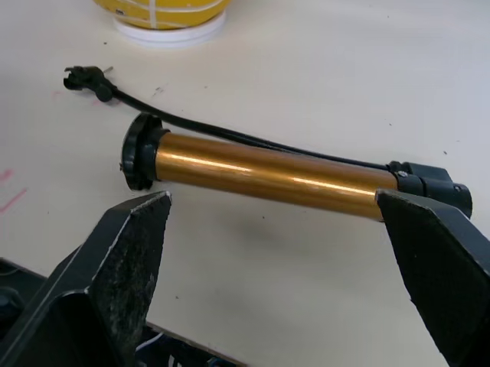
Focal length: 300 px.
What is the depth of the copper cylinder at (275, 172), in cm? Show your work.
Real size: about 2.7 cm
Edges: (271, 198), (280, 152)
Size in pixels = sqrt((280 - 271)^2 + (198 - 152)^2) = 47 px
Depth = focal length * real size / size in pixels = 300 * 2.7 / 47 = 17.2 cm
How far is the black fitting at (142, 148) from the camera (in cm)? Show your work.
Real size: about 4.5 cm
Edges: (132, 189), (151, 115)
Size in pixels = sqrt((151 - 132)^2 + (189 - 115)^2) = 76 px
Depth = focal length * real size / size in pixels = 300 * 4.5 / 76 = 17.8 cm
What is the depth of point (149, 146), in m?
0.17
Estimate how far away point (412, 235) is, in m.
0.08
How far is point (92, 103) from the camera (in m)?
0.24
